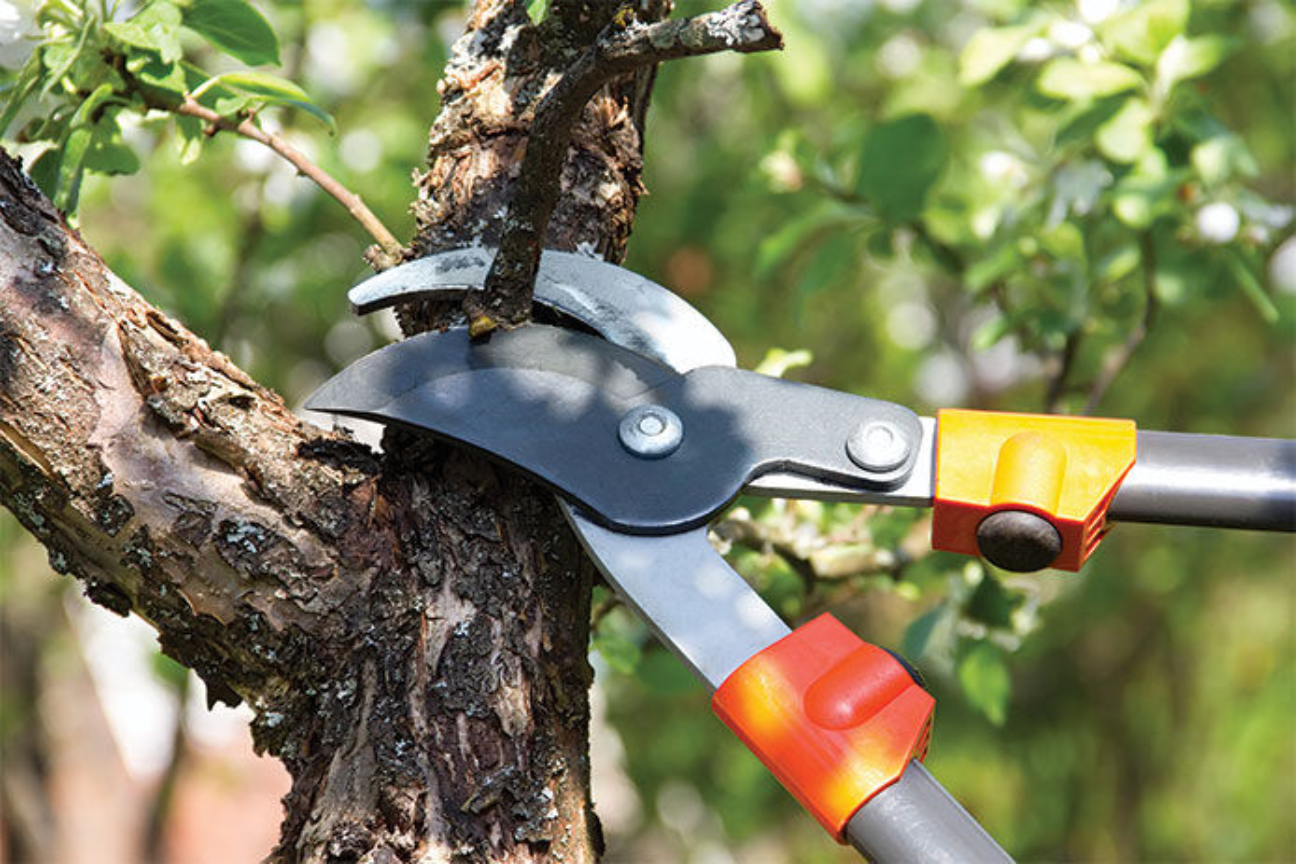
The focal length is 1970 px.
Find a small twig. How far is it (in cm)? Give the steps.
Pixel: (301, 168)
Opposite edges: (185, 96), (400, 245)
Apparent size = sqrt((400 - 185)^2 + (245 - 96)^2) = 262 px
True size ≈ 7.7 cm
Depth = focal length * true size / apparent size = 1970 * 7.7 / 262 = 57.9 cm
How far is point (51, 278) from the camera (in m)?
0.488
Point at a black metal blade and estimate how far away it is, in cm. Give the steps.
Pixel: (587, 409)
Opposite edges: (329, 381), (912, 465)
Apparent size = sqrt((912 - 329)^2 + (465 - 381)^2) = 589 px
True size ≈ 15.9 cm
Depth = focal length * true size / apparent size = 1970 * 15.9 / 589 = 53.2 cm
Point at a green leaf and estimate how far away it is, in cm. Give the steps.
Pixel: (267, 94)
Opposite edges: (210, 79), (337, 124)
Apparent size = sqrt((337 - 210)^2 + (124 - 79)^2) = 135 px
True size ≈ 4.0 cm
Depth = focal length * true size / apparent size = 1970 * 4.0 / 135 = 58.4 cm
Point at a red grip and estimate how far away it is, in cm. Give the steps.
Pixel: (828, 717)
Opposite edges: (744, 663), (904, 767)
Apparent size = sqrt((904 - 744)^2 + (767 - 663)^2) = 191 px
True size ≈ 4.8 cm
Depth = focal length * true size / apparent size = 1970 * 4.8 / 191 = 49.5 cm
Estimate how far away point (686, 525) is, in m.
0.525
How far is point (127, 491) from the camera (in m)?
0.484
